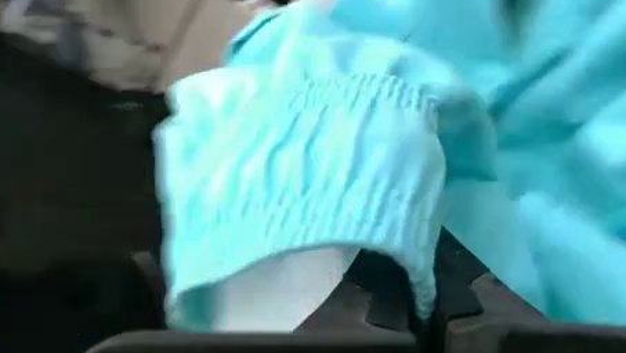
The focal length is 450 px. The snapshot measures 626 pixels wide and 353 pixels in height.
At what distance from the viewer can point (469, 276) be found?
0.233 ft

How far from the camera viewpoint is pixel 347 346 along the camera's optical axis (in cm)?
3.5

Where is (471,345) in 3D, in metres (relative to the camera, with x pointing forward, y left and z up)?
(0.051, -0.019, -0.020)

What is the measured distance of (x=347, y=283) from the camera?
2.81 inches

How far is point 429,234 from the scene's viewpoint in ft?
0.277

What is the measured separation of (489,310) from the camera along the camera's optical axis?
6.1 cm

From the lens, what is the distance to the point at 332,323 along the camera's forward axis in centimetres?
6.0

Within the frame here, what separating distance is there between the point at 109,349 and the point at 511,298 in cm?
5.4

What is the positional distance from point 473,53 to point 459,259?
151 mm

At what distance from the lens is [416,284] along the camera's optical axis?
77mm

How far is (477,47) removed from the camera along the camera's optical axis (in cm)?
20.0

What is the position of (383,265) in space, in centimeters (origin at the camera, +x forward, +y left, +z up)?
(7.9, -1.3, -1.6)
